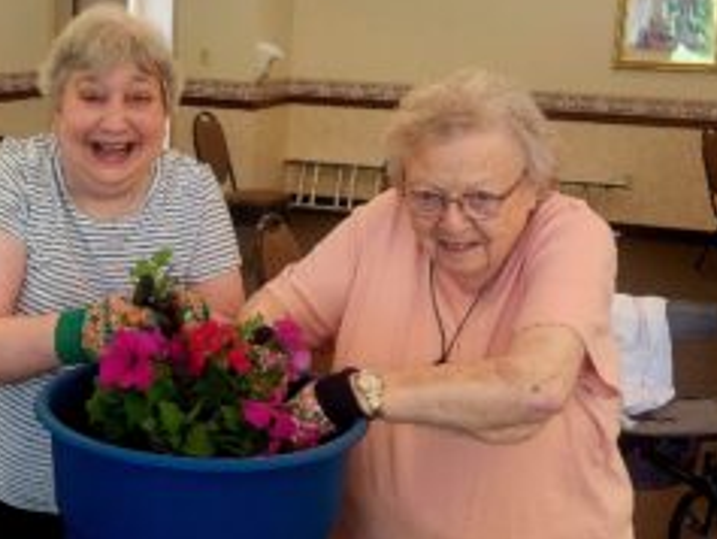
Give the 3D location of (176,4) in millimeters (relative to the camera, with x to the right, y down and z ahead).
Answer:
(-1315, -1924, 8627)

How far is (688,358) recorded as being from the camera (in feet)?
18.9

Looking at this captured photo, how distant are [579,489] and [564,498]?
0.02 meters

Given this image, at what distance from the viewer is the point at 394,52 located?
905 centimetres

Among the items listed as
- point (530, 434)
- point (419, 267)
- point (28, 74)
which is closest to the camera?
point (530, 434)

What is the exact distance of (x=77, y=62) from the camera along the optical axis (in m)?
1.52

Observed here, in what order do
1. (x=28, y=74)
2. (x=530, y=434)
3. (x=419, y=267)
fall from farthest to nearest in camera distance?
(x=28, y=74) → (x=419, y=267) → (x=530, y=434)

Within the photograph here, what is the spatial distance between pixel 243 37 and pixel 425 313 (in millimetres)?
7280

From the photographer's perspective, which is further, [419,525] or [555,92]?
[555,92]

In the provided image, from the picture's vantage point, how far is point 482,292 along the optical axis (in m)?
1.50

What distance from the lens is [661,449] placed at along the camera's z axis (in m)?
3.17

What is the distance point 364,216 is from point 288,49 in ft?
25.7

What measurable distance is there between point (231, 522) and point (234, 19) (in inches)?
309

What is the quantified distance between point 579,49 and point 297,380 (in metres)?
7.91

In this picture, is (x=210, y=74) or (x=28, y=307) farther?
(x=210, y=74)

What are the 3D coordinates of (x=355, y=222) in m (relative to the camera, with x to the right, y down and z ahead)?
(-0.01, -0.06, 1.60)

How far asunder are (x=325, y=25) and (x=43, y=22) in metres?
2.12

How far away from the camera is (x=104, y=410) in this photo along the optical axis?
1.07 meters

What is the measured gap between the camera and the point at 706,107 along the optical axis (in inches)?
340

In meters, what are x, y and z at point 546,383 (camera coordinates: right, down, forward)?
(0.19, 0.11, 1.27)

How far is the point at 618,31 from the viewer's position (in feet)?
28.4

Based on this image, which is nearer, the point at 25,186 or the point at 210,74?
the point at 25,186

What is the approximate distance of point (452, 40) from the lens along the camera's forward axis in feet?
29.3
